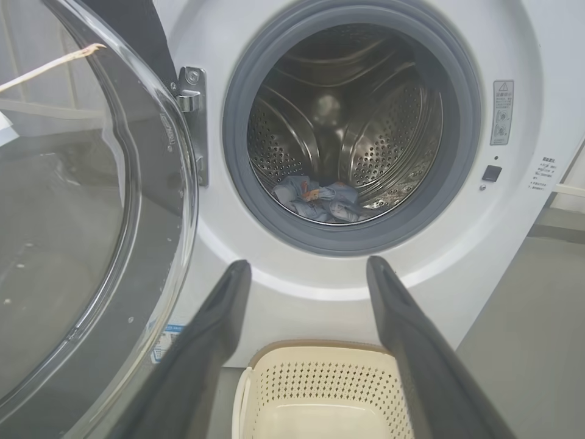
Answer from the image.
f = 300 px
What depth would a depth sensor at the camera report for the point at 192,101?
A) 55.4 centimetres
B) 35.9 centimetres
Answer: B
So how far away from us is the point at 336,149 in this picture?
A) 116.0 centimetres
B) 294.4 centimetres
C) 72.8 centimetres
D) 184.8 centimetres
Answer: C
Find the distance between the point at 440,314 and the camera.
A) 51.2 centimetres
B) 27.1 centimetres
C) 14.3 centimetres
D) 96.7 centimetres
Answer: A
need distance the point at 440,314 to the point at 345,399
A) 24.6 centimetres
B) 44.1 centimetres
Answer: A
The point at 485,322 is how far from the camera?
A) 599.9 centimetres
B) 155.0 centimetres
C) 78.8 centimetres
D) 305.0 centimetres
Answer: C
